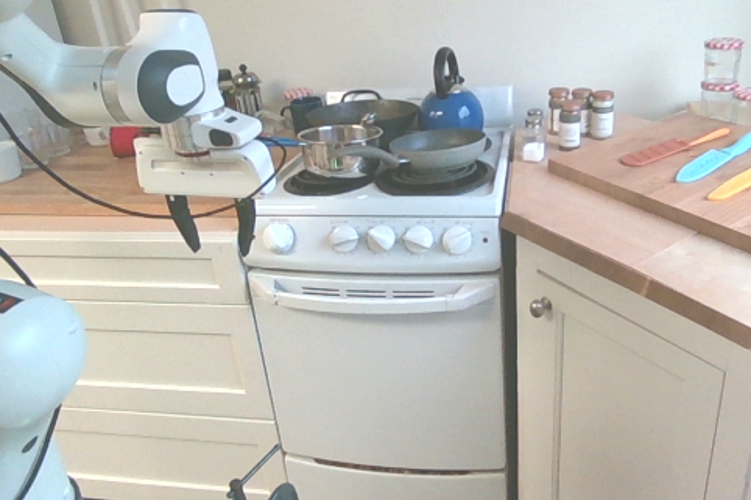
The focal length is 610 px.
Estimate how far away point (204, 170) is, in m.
0.847
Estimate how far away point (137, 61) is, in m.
0.688
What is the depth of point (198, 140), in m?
0.805
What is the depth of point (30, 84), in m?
0.682
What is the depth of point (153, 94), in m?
0.690
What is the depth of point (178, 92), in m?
0.718
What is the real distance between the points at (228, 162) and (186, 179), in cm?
7.7
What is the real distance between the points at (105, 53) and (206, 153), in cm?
18.1
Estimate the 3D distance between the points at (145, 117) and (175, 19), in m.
0.136
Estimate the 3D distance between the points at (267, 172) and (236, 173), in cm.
4.1
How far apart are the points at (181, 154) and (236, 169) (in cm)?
7.5
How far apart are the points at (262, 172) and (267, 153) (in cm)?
3.1
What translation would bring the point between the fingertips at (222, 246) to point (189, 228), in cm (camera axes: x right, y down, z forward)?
-4.4, -2.9, -1.3
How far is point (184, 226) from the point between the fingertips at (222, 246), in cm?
6.2
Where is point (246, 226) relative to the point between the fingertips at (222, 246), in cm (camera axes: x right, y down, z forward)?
4.8, -3.3, -3.6
